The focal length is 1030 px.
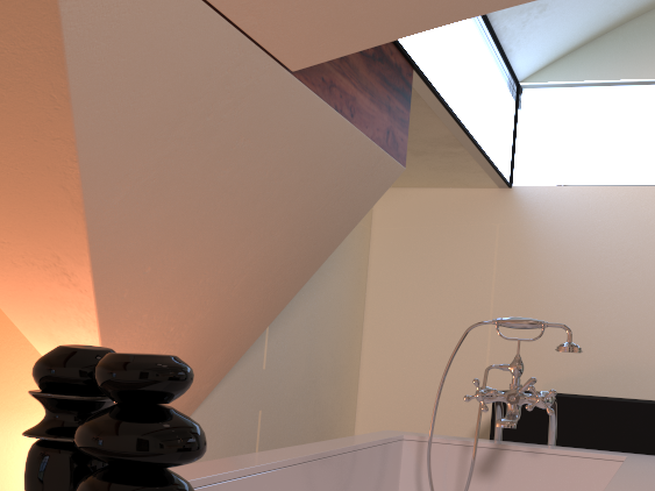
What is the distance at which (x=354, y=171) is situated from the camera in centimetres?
333

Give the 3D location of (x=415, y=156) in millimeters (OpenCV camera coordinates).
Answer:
(441, -444, 5287)

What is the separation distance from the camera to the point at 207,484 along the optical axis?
5.54 feet

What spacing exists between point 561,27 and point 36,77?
4.18 metres

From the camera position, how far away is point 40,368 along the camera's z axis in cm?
126

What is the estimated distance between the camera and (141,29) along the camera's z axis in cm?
198

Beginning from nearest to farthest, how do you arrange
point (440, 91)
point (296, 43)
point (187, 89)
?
point (187, 89) < point (296, 43) < point (440, 91)

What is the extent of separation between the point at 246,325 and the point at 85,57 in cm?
178

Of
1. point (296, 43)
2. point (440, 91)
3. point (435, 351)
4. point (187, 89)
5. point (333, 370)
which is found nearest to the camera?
point (187, 89)

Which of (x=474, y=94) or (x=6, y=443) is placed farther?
(x=474, y=94)

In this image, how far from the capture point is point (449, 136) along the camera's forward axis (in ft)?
15.7

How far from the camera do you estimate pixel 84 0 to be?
1801 millimetres

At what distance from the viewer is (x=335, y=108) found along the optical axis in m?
2.91

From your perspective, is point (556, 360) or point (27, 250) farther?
point (556, 360)

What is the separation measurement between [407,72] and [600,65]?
105 inches

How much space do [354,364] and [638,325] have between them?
157cm

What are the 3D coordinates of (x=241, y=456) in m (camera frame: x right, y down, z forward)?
(-0.17, 0.43, 2.05)

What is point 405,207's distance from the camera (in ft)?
20.3

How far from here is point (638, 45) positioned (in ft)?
19.5

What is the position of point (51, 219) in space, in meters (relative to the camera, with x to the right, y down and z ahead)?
(-0.63, -0.06, 2.31)

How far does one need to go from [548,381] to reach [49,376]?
486 cm

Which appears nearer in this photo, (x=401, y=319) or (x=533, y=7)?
(x=533, y=7)

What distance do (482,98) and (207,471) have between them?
151 inches
